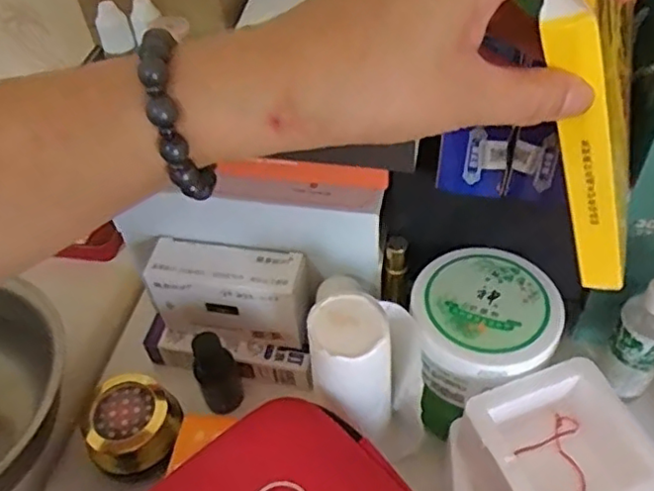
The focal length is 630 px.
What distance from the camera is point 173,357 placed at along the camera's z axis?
49.7 centimetres

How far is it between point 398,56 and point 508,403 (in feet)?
0.798

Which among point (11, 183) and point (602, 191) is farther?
point (602, 191)

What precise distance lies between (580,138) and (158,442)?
329 mm

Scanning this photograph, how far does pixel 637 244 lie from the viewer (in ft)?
1.379

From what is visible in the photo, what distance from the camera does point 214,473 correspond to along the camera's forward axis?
33.8 cm

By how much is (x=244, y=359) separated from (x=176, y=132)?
30.1 cm

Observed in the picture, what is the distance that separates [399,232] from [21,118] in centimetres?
27.5

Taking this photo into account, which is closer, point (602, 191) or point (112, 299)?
point (602, 191)

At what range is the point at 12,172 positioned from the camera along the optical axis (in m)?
0.219

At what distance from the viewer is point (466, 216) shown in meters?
0.424

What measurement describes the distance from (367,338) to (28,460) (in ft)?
0.834

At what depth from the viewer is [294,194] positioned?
42.3cm

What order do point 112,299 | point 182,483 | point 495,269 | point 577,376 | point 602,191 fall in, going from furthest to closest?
point 112,299
point 495,269
point 577,376
point 182,483
point 602,191

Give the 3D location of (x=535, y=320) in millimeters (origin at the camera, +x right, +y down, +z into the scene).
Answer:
(131, 47, 394)

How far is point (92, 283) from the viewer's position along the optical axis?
23.20 inches

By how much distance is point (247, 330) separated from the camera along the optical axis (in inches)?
18.88

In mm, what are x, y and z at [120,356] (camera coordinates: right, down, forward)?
(-172, 93, 525)

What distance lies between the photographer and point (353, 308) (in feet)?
1.256

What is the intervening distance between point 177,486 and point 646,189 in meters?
0.323

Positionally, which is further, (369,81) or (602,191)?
(602,191)

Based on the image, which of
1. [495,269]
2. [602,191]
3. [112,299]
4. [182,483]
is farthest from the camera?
[112,299]

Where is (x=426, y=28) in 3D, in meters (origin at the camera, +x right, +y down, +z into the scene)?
(0.032, -0.070, 0.202)
